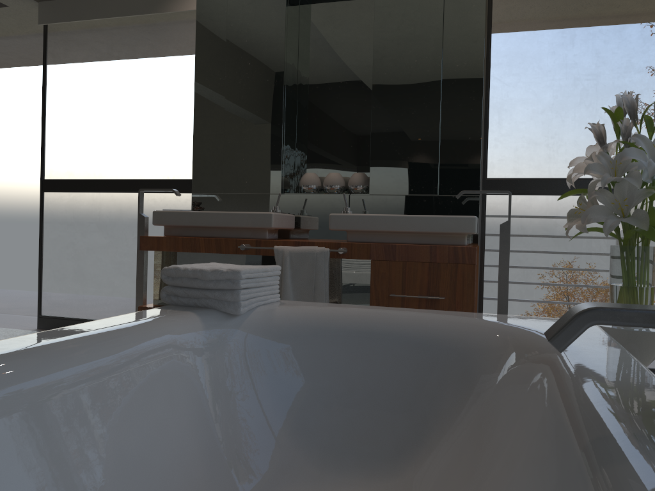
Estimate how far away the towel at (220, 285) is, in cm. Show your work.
Opposite edges: (160, 290), (280, 296)
Real size ≈ 41.4 cm
Size in pixels = √((280 - 160)² + (296 - 290)²) = 120 px
Focal length ≈ 570 px
Depth = focal length · real size / size in pixels = 570 · 41.4 / 120 = 196.7 cm
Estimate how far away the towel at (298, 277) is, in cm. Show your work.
Opposite edges: (301, 246), (301, 301)
Real size ≈ 27.6 cm
Size in pixels = 301 - 246 = 55 px
Depth = focal length · real size / size in pixels = 570 · 27.6 / 55 = 286.0 cm
